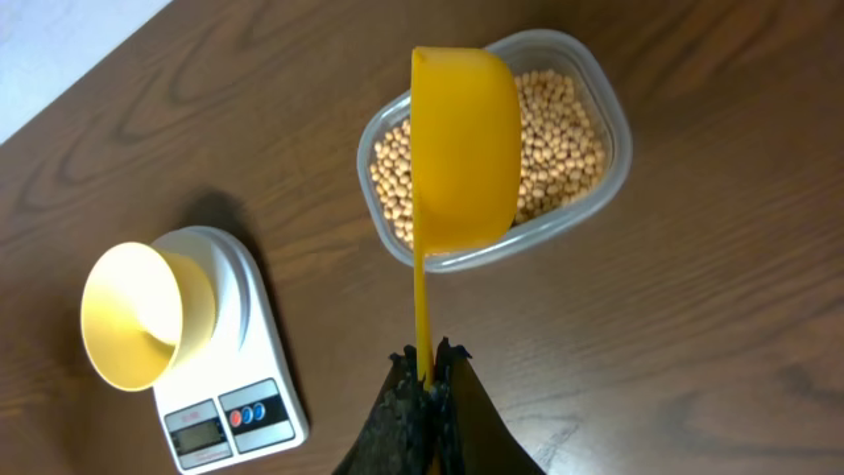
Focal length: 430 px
the pale-yellow bowl at pixel 148,297 width (real)	0.118 meters
distance from camera to the pale-yellow bowl at pixel 148,297	0.384 meters
